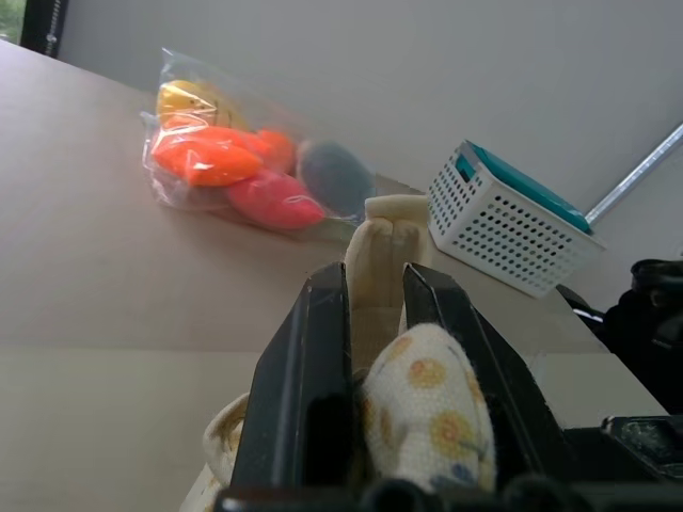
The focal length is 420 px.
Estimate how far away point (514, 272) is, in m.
0.582
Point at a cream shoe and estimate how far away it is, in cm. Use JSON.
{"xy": [427, 411], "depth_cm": 5.7}
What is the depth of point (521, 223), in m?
0.538
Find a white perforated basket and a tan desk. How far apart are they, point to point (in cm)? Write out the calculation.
White perforated basket: pixel (512, 229), depth ≈ 54.3 cm
Tan desk: pixel (96, 267), depth ≈ 25.8 cm
Difference across the image ≈ 37.6 cm
Depth difference = 54.3 − 25.8 = 28.5 cm
Total distance = √(difference across the image² + depth difference²) = √(37.6² + 28.5²) = 47.2 cm
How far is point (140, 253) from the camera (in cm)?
28.4
